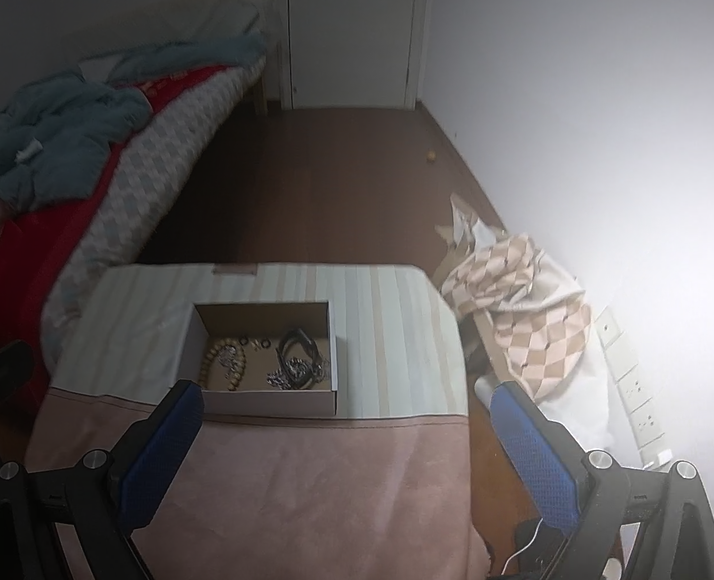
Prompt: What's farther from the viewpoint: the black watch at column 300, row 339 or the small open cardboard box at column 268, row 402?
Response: black watch

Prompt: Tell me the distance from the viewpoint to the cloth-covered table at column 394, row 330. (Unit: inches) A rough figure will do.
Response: 19

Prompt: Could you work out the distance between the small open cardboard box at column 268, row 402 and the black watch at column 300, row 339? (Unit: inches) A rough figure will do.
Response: 4

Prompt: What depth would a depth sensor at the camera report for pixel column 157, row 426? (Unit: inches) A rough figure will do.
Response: 3

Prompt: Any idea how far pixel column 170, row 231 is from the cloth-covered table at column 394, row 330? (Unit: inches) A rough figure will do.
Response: 46

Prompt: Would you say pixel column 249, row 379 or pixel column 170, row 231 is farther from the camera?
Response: pixel column 170, row 231

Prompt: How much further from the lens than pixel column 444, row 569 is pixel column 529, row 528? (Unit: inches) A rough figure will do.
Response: 14

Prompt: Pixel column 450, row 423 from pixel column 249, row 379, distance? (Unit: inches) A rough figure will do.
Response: 10

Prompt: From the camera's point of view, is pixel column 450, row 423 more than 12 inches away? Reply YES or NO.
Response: YES

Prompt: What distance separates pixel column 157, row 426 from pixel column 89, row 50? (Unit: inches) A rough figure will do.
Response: 108

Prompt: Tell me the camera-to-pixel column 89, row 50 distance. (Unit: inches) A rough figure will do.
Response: 57

